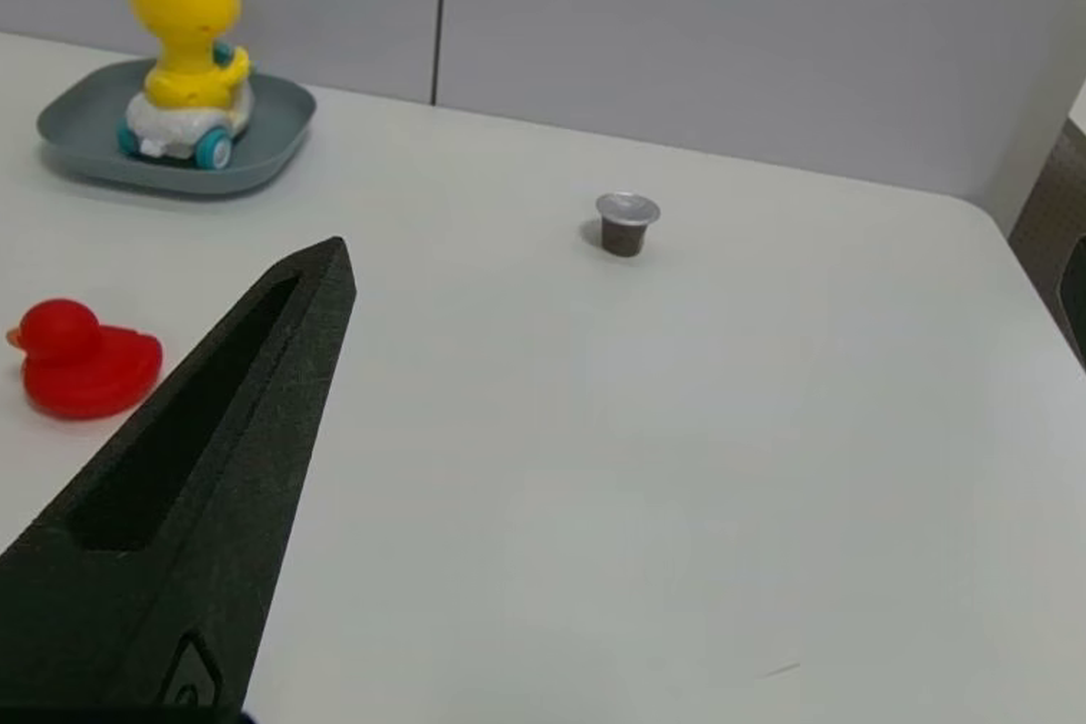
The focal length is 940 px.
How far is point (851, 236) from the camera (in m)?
0.602
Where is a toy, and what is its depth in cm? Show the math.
Location: (89, 364)
Endpoints: (55, 414), (98, 322)
Apparent span = sqrt((98 - 55)^2 + (414 - 322)^2) = 102 px
Actual span ≈ 3.8 cm
Depth = focal length * actual span / apparent span = 940 * 3.8 / 102 = 35.0 cm
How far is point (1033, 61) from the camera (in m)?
0.617
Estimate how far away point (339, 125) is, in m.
0.599
